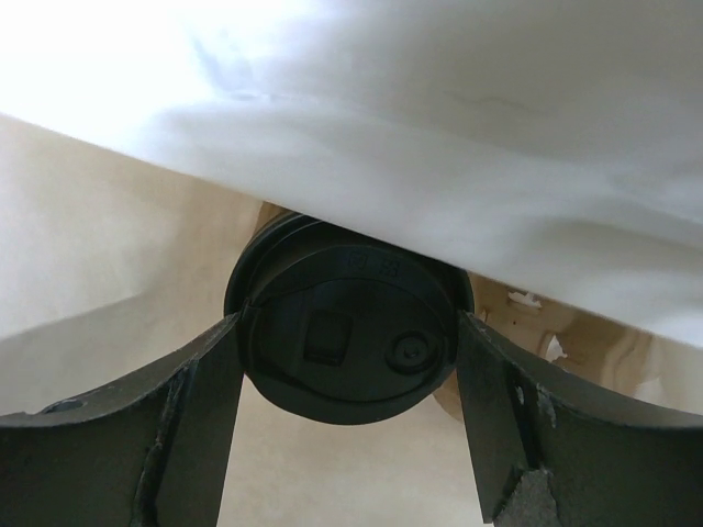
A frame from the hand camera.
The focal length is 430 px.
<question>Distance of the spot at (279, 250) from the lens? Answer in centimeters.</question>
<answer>13.8</answer>
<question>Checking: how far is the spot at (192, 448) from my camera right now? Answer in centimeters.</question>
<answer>9.1</answer>
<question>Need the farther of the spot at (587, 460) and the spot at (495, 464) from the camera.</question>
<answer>spot at (495, 464)</answer>
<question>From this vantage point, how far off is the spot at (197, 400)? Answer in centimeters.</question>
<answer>9.3</answer>
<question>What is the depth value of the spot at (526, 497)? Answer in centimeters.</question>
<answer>8.1</answer>
